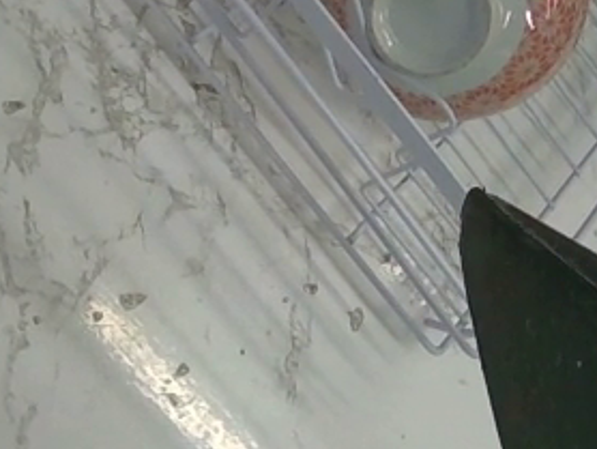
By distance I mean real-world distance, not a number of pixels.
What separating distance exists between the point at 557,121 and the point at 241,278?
226mm

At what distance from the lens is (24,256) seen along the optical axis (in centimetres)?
31.4

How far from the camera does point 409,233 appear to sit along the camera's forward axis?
1.348 feet

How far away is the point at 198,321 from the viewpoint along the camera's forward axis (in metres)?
0.34

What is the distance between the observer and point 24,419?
0.30 meters

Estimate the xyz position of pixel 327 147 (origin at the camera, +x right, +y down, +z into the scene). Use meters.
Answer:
(0.013, -0.037, 0.399)

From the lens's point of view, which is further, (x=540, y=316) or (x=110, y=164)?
(x=110, y=164)

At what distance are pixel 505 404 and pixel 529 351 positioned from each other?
0.02 meters

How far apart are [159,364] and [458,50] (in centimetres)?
16.6

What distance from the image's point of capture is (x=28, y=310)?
31.1 centimetres

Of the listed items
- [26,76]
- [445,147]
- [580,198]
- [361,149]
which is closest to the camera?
[26,76]

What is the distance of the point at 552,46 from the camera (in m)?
0.33

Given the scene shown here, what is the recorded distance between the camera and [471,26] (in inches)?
12.39

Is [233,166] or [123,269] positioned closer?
[123,269]

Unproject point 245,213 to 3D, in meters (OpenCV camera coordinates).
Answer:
(-0.023, -0.005, 0.368)

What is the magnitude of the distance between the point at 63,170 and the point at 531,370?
24.7cm

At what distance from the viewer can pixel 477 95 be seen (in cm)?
33.8

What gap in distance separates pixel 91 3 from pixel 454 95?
0.16 m

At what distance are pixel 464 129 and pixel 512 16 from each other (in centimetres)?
13.5

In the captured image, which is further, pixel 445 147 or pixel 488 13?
pixel 445 147

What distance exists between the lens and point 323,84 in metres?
0.41

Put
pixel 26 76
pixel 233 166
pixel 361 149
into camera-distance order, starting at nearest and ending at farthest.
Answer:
pixel 26 76, pixel 233 166, pixel 361 149

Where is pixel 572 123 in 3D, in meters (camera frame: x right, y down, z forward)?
(0.156, -0.059, 0.491)
